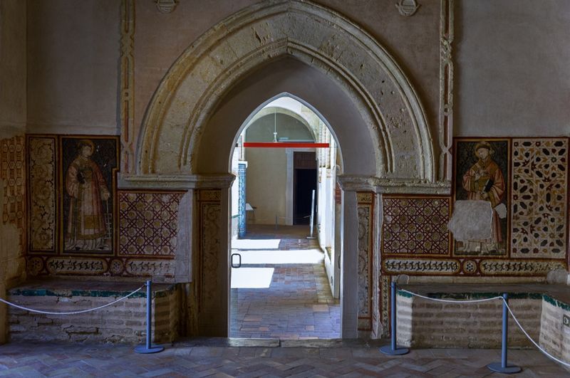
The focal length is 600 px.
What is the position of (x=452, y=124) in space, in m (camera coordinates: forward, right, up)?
(6.54, 1.81, 0.70)

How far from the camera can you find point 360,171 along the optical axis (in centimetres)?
708

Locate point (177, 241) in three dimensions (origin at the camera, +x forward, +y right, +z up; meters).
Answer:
(6.67, -1.18, -0.58)

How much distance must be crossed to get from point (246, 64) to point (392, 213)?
2.29 meters

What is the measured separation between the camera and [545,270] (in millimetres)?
6562

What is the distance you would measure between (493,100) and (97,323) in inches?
191

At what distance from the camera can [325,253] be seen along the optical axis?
42.4ft

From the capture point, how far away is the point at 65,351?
19.7ft

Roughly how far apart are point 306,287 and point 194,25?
564 centimetres

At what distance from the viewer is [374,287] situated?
685 centimetres

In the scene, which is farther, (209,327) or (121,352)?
(209,327)

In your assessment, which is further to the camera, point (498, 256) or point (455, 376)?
point (498, 256)

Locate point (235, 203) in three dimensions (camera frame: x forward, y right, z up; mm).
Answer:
(17578, -1440, -414)

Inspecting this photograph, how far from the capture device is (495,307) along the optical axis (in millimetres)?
6172

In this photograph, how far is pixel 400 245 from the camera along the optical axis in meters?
6.61

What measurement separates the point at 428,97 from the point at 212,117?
245cm

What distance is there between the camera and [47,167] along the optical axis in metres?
6.70

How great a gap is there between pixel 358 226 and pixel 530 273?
194 cm

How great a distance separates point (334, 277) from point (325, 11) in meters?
4.84

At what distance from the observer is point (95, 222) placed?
6.71 metres
